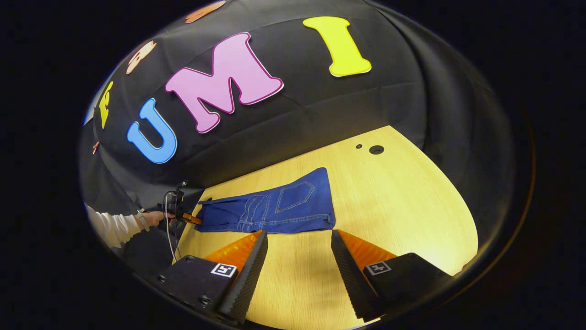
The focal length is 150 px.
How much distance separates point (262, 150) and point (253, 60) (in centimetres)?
39.0

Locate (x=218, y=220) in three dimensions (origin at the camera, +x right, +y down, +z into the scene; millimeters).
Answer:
(-307, 241, 506)

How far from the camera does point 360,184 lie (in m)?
0.377

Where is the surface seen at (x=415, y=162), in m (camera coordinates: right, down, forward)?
(0.364, -0.022, 0.326)

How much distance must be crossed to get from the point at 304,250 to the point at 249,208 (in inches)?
10.12

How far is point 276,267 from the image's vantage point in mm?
275

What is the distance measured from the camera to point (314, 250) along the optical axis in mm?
284

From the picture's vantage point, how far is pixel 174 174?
22.91 inches

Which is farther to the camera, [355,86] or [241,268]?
[355,86]

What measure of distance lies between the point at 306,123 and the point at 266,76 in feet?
0.779

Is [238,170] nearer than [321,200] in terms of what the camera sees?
No

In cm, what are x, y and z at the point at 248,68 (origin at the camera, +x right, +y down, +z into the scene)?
(-14.0, -35.0, 33.4)

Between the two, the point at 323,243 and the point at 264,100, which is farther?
the point at 264,100

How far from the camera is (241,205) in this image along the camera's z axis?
1.633ft

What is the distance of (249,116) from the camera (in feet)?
1.493

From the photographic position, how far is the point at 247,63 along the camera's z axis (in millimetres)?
322

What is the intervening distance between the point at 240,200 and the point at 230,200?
0.198ft

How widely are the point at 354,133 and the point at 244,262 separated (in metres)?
0.602

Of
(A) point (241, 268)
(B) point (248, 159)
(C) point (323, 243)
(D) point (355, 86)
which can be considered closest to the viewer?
(A) point (241, 268)

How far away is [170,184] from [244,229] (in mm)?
609

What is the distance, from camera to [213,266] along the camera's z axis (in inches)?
2.44

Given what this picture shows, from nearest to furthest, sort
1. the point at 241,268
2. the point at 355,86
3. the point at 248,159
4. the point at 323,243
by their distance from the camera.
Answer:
the point at 241,268 < the point at 323,243 < the point at 355,86 < the point at 248,159

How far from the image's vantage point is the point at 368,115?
494 mm
